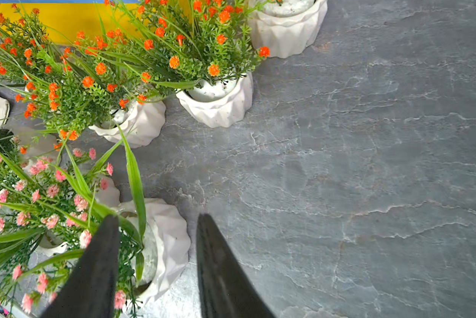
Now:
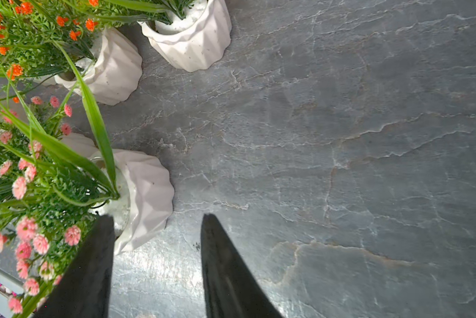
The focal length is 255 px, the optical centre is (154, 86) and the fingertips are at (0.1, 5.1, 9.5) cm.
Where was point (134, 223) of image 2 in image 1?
[159, 279]
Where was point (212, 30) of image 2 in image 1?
[240, 100]
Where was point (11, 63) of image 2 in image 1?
[65, 124]
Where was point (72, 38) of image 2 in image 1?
[121, 106]
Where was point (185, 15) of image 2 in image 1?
[215, 82]
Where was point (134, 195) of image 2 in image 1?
[161, 252]
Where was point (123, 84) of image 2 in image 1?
[149, 132]
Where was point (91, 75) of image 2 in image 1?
[124, 126]
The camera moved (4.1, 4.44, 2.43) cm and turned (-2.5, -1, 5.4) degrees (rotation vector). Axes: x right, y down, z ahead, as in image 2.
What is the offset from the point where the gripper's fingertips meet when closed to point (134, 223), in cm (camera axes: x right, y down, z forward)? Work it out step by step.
In image 1: (159, 279)
Lens distortion: small
Without the rotation = (159, 279) rotated by (2.5, 1, -5.4) degrees = (180, 261)
Shift in x = 180 − 134 = 46 px
Pixels from centre = 180 − 154 = 26 px
Depth = (focal length × move right − pixels from centre × move ahead) / shift = (255 × 4.1 − 26 × 2.43) / 46 = (1045.5 − 63.18) / 46 = 982.32 / 46 = 21.4 cm
Right of the camera ≈ -1.7 cm
Down from the camera ≈ 10.7 cm
From the fingertips = (right, down, depth) − fingertips = (-1.7, 10.7, 21.4) − (0.1, 5.1, 9.5) = (-1.8, 5.6, 11.9) cm
Between the fingers? no
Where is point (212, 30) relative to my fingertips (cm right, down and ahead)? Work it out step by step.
In image 1: (240, 100)
Lens distortion: small, but non-square pixels can throw off triangulation
Depth ≈ 25.1 cm
Right of the camera ≈ 5.8 cm
Down from the camera ≈ -5.1 cm
From the fingertips = (right, down, depth) − fingertips = (5.8, -5.1, 25.1) − (0.1, 5.1, 9.5) = (5.7, -10.2, 15.6) cm
Between the fingers? no
